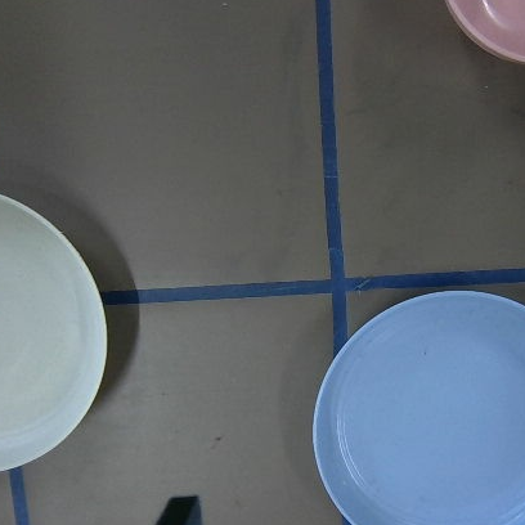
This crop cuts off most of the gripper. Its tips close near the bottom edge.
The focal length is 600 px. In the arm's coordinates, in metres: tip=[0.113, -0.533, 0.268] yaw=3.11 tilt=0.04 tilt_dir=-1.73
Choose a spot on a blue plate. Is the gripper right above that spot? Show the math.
Blue plate: pixel (454, 420)
Where the gripper would land: (352, 346)
Error right in the image ~ 0.075 m
Error up in the image ~ -0.060 m
Image right, in the arm's axes = (cos(yaw), sin(yaw)) = (cos(3.11), sin(3.11)) = (-1.000, 0.032)
Image up, in the arm's axes = (-sin(yaw), cos(yaw)) = (-0.032, -1.000)
Move = error right * image right + error up * image up = 0.075 * (-1.000, 0.032) + (-0.060) * (-0.032, -1.000) = (-0.073, 0.062) m
Goal = tip + move = (0.113, -0.533) + (-0.073, 0.062) = (0.040, -0.471) m
Distance to move = sqrt((-0.073)**2 + 0.062**2) = 0.096 m
Lined up (within 0.02 m)? 0.096 >= 0.02, so no
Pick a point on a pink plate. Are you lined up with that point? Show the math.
Pink plate: pixel (523, 21)
Where the gripper would land: (352, 346)
Error right in the image ~ 0.120 m
Error up in the image ~ 0.219 m
Image right, in the arm's axes = (cos(yaw), sin(yaw)) = (cos(3.11), sin(3.11)) = (-1.000, 0.032)
Image up, in the arm's axes = (-sin(yaw), cos(yaw)) = (-0.032, -1.000)
Move = error right * image right + error up * image up = 0.120 * (-1.000, 0.032) + 0.219 * (-0.032, -1.000) = (-0.127, -0.215) m
Goal = tip + move = (0.113, -0.533) + (-0.127, -0.215) = (-0.014, -0.748) m
Distance to move = sqrt((-0.127)**2 + (-0.215)**2) = 0.250 m
Lined up (within 0.02 m)? 0.250 >= 0.02, so no
